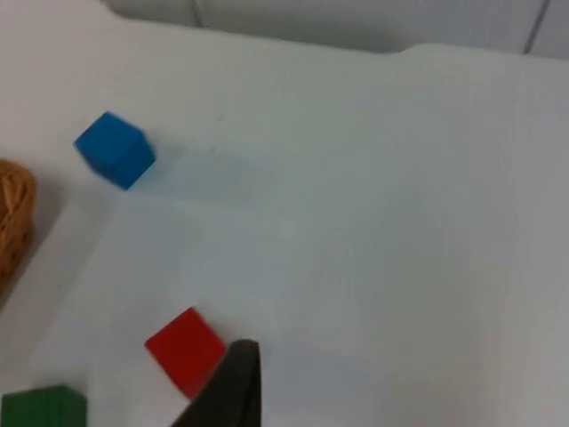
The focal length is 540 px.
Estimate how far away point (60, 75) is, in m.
0.641
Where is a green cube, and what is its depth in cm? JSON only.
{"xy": [50, 406], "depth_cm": 40.9}
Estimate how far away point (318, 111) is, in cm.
59.5
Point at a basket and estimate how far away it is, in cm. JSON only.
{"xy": [16, 180], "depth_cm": 48.8}
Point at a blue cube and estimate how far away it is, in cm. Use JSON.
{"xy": [113, 146], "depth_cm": 52.3}
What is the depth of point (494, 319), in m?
0.470
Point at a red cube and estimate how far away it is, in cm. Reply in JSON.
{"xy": [188, 350], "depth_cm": 42.3}
